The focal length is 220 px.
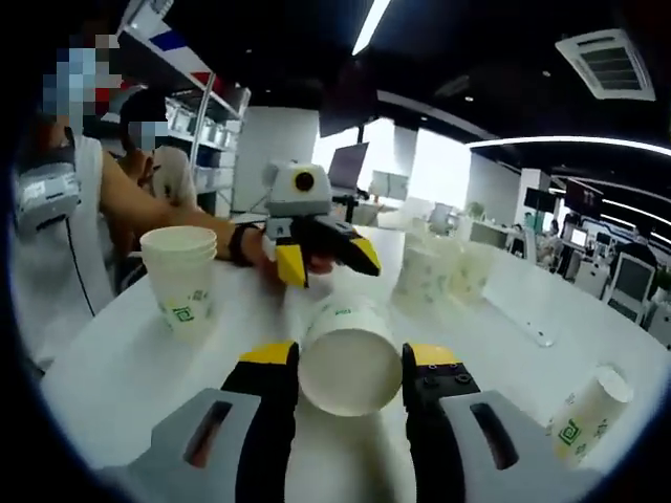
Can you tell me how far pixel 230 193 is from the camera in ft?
10.997

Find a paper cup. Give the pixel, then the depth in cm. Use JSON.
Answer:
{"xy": [348, 363], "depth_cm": 9.4}

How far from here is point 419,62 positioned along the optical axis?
227.6 centimetres

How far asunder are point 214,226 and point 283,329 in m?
0.246

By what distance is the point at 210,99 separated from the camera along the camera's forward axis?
1.814m

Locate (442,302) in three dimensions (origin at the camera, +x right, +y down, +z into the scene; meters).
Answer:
(0.151, 0.094, 0.323)

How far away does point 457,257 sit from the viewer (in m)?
0.318

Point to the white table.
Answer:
(126,367)

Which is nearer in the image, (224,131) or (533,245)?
(533,245)

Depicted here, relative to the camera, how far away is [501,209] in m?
4.765

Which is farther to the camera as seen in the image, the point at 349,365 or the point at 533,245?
the point at 533,245

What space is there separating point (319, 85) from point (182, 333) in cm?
433.3

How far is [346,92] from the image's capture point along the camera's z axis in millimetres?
852

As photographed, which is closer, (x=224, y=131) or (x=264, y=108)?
(x=224, y=131)

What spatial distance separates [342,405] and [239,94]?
387.2 centimetres

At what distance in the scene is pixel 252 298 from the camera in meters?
0.256

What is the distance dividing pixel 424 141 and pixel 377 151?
1113 millimetres

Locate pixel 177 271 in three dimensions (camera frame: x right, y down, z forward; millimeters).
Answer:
(-124, 21, 127)

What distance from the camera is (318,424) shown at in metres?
0.111
